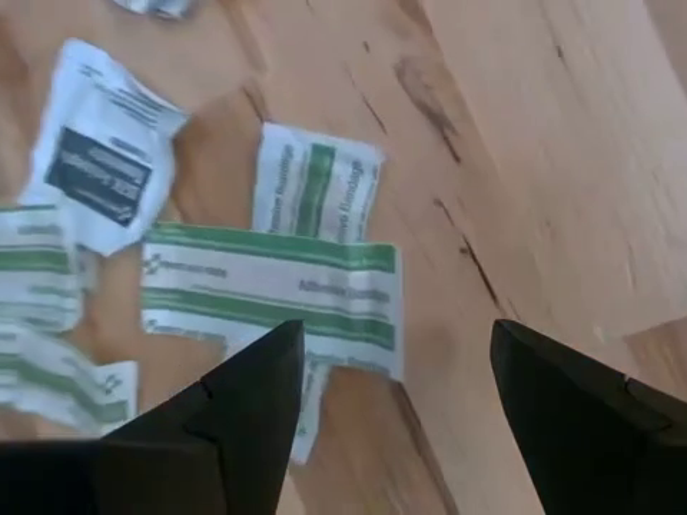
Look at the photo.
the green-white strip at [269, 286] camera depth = 130 millimeters
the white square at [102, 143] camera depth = 143 millimeters
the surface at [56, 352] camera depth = 154 millimeters
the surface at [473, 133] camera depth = 114 millimeters
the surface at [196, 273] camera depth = 137 millimeters
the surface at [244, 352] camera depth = 86 millimeters
